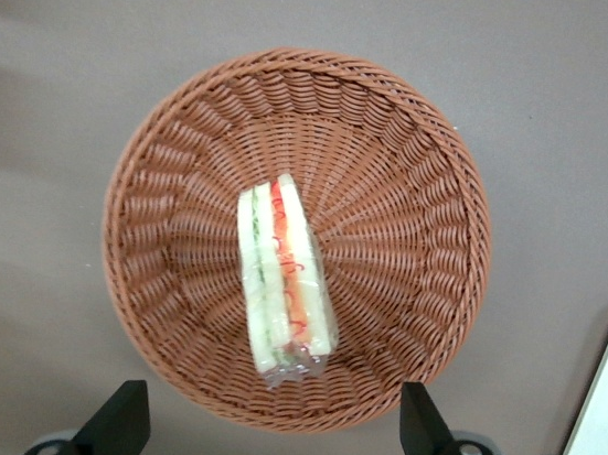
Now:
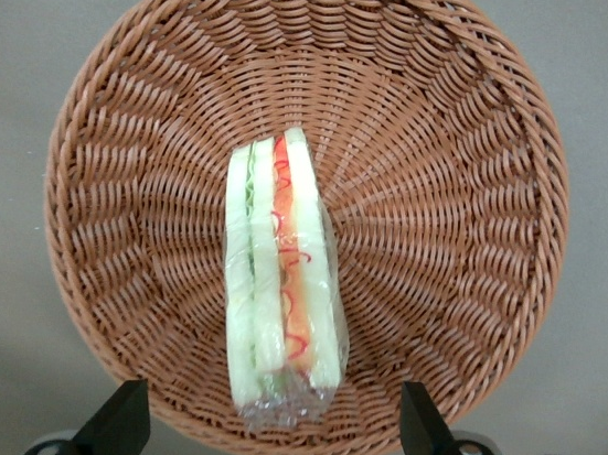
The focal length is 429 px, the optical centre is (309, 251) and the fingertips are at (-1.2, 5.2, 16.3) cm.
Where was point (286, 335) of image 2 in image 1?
[290, 321]
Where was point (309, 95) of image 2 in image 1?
[294, 148]
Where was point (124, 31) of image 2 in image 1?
[157, 116]
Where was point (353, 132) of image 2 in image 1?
[329, 173]
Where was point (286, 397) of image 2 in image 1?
[294, 364]
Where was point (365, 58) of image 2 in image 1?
[333, 118]
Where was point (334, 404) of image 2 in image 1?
[333, 384]
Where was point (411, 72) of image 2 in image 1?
[367, 126]
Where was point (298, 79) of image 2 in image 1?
[284, 137]
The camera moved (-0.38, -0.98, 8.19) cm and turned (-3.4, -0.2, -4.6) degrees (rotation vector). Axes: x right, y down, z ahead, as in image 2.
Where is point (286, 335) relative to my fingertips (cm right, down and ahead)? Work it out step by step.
In image 1: (290, 321)
Lens distortion: small
Without the rotation = (290, 321) rotated by (3.4, 0.2, 4.6) degrees = (287, 293)
Shift in y = 293 − 335 = -42 px
Pixels from centre = 293 − 251 = 42 px
Depth = (focal length × move down − pixels from centre × move ahead) / shift = (429 × (-0.98) − 42 × 8.19) / (-42) = (-420.42 − 343.98) / (-42) = -764.4 / (-42) = 18.2 cm
Right of the camera = (x − centre x) × depth / focal length = (286 − 309) × 18.2 / 429 = -1.0 cm
Down from the camera = (y − centre y) × depth / focal length = (335 − 251) × 18.2 / 429 = 3.6 cm
Offset = (right, down, depth) − fingertips = (-1.0, 3.6, 18.2) − (-1.2, 5.2, 16.3) = (0.2, -1.6, 1.9) cm
Would the fingertips close on that exact spot? no
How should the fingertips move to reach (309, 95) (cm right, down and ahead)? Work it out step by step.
In image 1: (294, 148)
Lens distortion: small
Without the rotation = (294, 148) rotated by (3.4, 0.2, 4.6) degrees = (305, 120)
Shift in y = 120 − 95 = 25 px
Pixels from centre = 120 − 251 = -131 px
Depth = (focal length × move down − pixels from centre × move ahead) / shift = (429 × (-0.98) − (-131) × 8.19) / 25 = (-420.42 − (-1072.89)) / 25 = 652.47 / 25 = 26.1 cm
Right of the camera = (x − centre x) × depth / focal length = (309 − 309) × 26.1 / 429 = 0.0 cm
Down from the camera = (y − centre y) × depth / focal length = (95 − 251) × 26.1 / 429 = -9.5 cm
Offset = (right, down, depth) − fingertips = (0.0, -9.5, 26.1) − (-1.2, 5.2, 16.3) = (1.2, -14.7, 9.8) cm
Would the fingertips close on that exact spot? no
